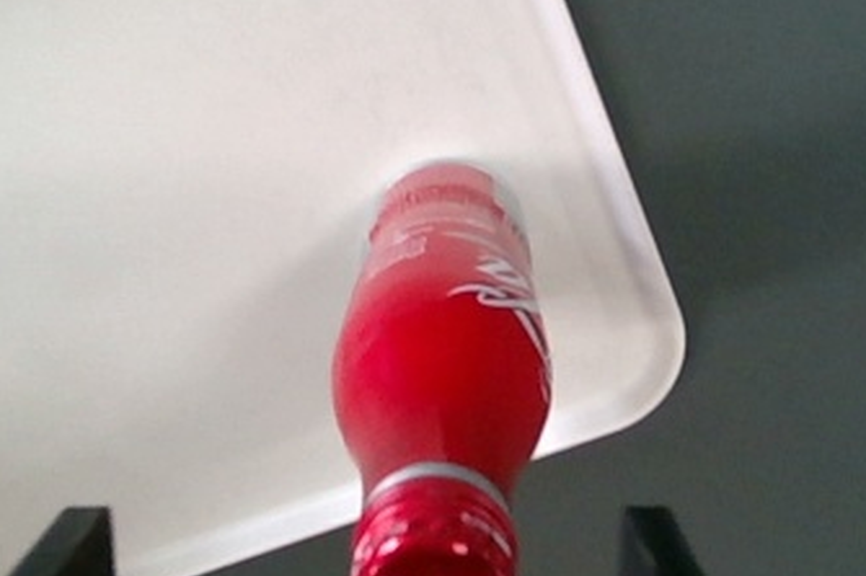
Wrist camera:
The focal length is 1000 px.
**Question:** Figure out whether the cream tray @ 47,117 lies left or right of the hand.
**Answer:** Left.

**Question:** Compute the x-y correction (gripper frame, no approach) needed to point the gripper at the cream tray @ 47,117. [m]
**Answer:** Left by 0.113 m, up by 0.056 m.

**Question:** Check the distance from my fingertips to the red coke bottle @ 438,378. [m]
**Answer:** 0.050 m.

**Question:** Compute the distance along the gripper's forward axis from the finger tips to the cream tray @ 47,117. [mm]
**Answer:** 180 mm.

